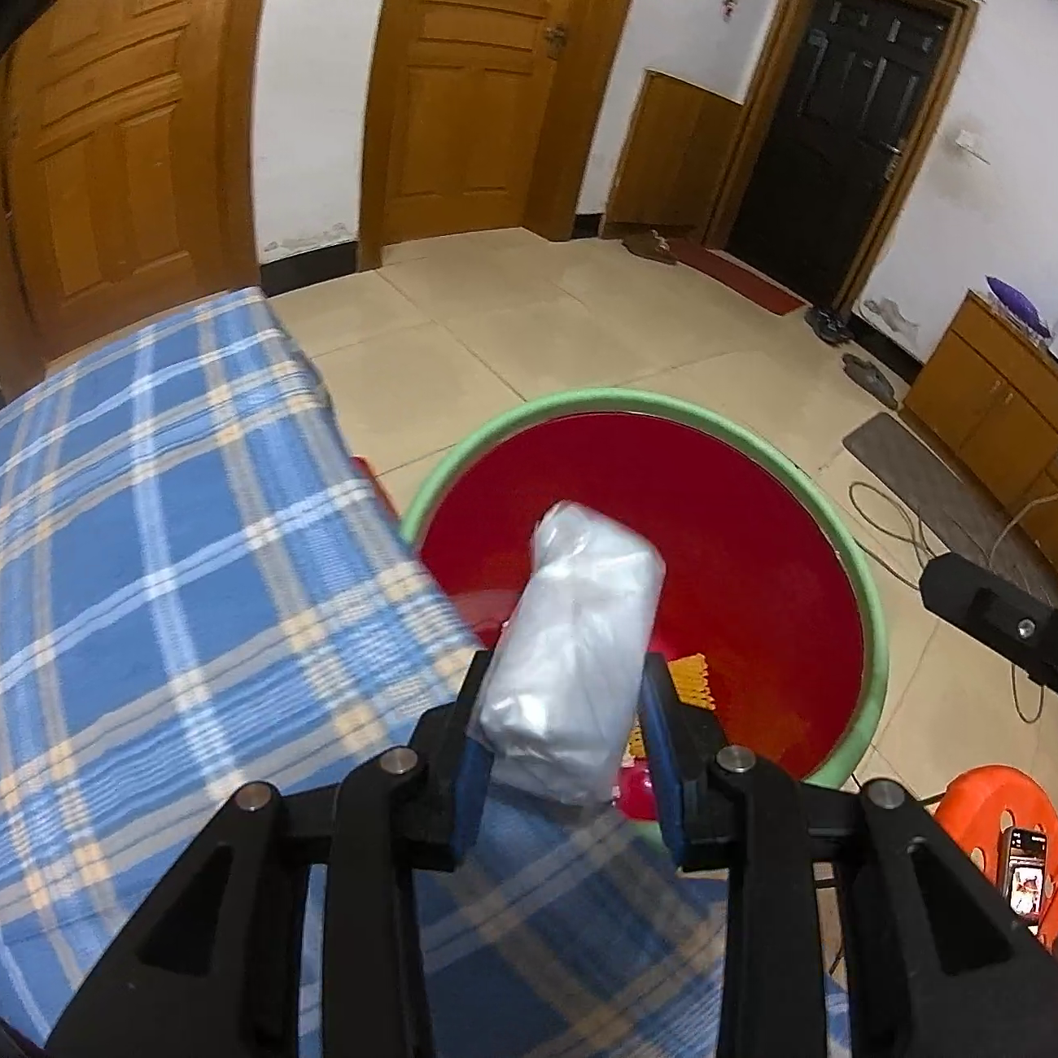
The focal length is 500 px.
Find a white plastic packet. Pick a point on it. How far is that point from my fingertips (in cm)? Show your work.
Where the fingertips would meet: at (577, 668), depth ≈ 13.1 cm
White plastic packet: at (558, 696), depth ≈ 9.5 cm
Ahead = object depth − fingertip depth = 9.5 − 13.1 = -3.6 cm
Right of the fingertips ≈ -0.4 cm
Down from the fingertips ≈ -0.4 cm
Distance = √(ahead² + right² + down²) = √((-3.6)² + (-0.4)² + (-0.4)²) = 3.6 cm
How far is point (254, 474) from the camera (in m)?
0.178
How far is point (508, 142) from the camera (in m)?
1.568
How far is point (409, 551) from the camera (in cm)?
17.3
